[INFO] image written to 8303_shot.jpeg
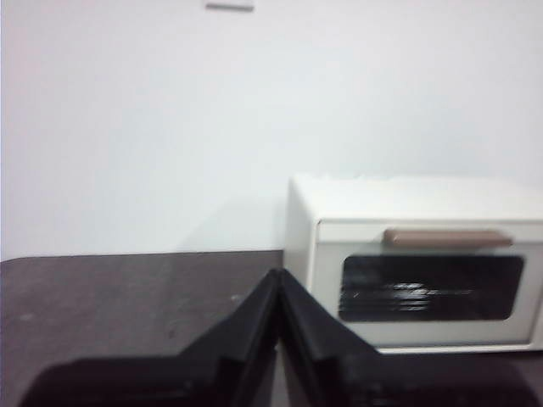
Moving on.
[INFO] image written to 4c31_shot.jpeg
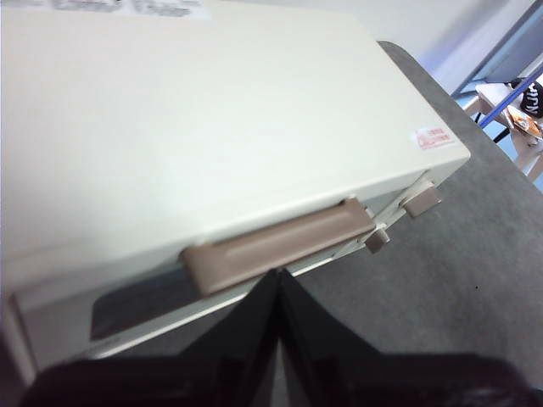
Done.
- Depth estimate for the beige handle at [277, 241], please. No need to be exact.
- 230 mm
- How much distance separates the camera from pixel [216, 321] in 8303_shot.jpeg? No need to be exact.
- 552 mm
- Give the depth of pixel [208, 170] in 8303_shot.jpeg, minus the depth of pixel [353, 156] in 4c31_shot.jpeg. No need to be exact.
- 449 mm
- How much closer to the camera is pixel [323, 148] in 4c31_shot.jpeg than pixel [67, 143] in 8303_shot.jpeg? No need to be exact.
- 408 mm
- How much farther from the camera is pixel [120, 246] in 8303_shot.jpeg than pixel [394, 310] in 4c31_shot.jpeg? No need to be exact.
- 272 mm
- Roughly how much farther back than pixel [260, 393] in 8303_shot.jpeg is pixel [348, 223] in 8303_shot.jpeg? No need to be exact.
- 325 mm
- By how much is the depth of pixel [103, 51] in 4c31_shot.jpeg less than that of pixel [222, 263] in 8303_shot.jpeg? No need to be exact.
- 478 mm
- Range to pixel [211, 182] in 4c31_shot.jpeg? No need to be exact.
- 223 mm
